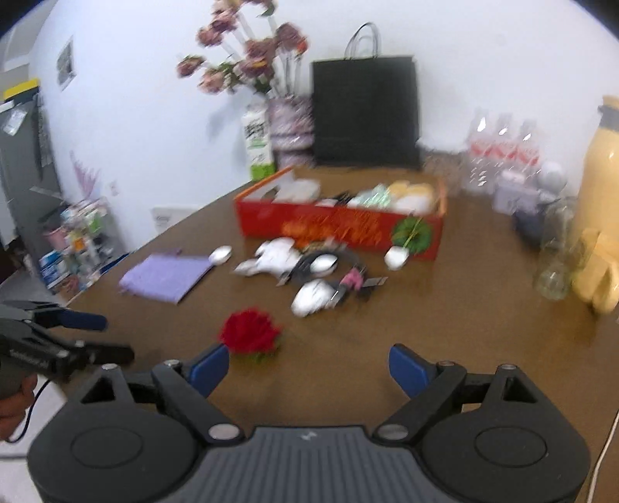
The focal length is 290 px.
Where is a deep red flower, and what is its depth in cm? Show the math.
Pixel: (249, 334)
Edge pixels: (220, 331), (281, 332)
Size in pixels = √((281 - 220)² + (332 - 331)²) = 61 px
True size ≈ 6.0 cm
Depth = focal length · true size / size in pixels = 290 · 6.0 / 61 = 28.5 cm
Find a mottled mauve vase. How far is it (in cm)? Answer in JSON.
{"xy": [290, 128], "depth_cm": 65.4}
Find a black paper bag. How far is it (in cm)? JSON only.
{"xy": [366, 112], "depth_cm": 56.6}
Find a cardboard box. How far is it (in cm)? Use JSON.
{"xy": [341, 228], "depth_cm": 40.8}
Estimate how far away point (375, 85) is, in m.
0.517
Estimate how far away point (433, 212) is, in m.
0.460
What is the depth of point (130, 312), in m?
0.351
